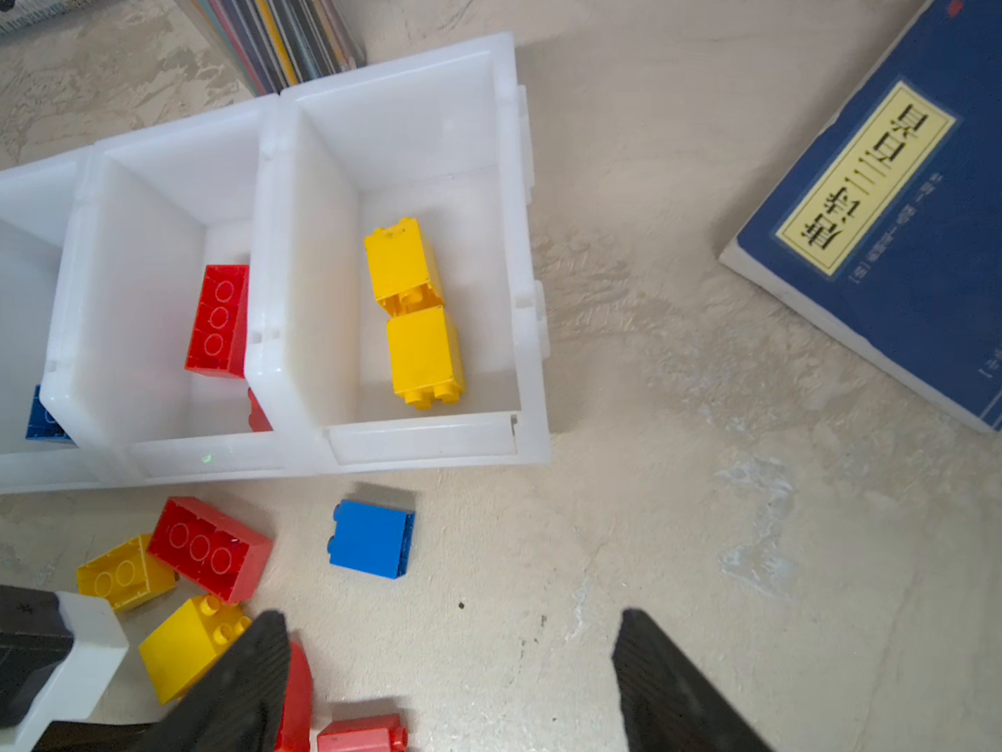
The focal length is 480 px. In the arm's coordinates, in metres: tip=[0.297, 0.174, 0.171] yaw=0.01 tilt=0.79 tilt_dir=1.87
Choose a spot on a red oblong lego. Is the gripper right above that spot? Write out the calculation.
Red oblong lego: pixel (218, 553)
Spot straight below the gripper: (533, 569)
Gap right in the picture: about -0.172 m
Gap up in the picture: about 0.007 m
Picture right, in the arm's axes = (cos(yaw), sin(yaw)) = (cos(0.01), sin(0.01)) = (1.000, 0.010)
Picture up, in the arm's axes = (-sin(yaw), cos(yaw)) = (-0.010, 1.000)
Move = gap right * picture right + gap up * picture up = -0.172 * (1.000, 0.010) + 0.007 * (-0.010, 1.000) = (-0.172, 0.005) m
New position = tip + move = (0.297, 0.174) + (-0.172, 0.005) = (0.125, 0.179) m
Distance to move = sqrt((-0.172)^2 + 0.005^2) = 0.172 m
Lined up (within 0.02 m)? 0.172 >= 0.02, so no
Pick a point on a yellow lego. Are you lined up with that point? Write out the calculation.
Yellow lego: pixel (181, 651)
Spot straight below the gripper: (533, 569)
Gap right in the picture: about -0.180 m
Gap up in the picture: about -0.037 m
Picture right, in the arm's axes = (cos(yaw), sin(yaw)) = (cos(0.01), sin(0.01)) = (1.000, 0.010)
Picture up, in the arm's axes = (-sin(yaw), cos(yaw)) = (-0.010, 1.000)
Move = gap right * picture right + gap up * picture up = -0.180 * (1.000, 0.010) + (-0.037) * (-0.010, 1.000) = (-0.180, -0.039) m
New position = tip + move = (0.297, 0.174) + (-0.180, -0.039) = (0.117, 0.135) m
Distance to move = sqrt((-0.180)^2 + (-0.039)^2) = 0.184 m
Lined up (within 0.02 m)? 0.184 >= 0.02, so no
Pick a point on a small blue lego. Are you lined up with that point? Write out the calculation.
Small blue lego: pixel (373, 536)
Spot straight below the gripper: (533, 569)
Gap right in the picture: about -0.082 m
Gap up in the picture: about 0.016 m
Picture right, in the arm's axes = (cos(yaw), sin(yaw)) = (cos(0.01), sin(0.01)) = (1.000, 0.010)
Picture up, in the arm's axes = (-sin(yaw), cos(yaw)) = (-0.010, 1.000)
Move = gap right * picture right + gap up * picture up = -0.082 * (1.000, 0.010) + 0.016 * (-0.010, 1.000) = (-0.082, 0.015) m
New position = tip + move = (0.297, 0.174) + (-0.082, 0.015) = (0.215, 0.189) m
Distance to move = sqrt((-0.082)^2 + 0.015^2) = 0.083 m
Lined up (within 0.02 m)? 0.083 >= 0.02, so no
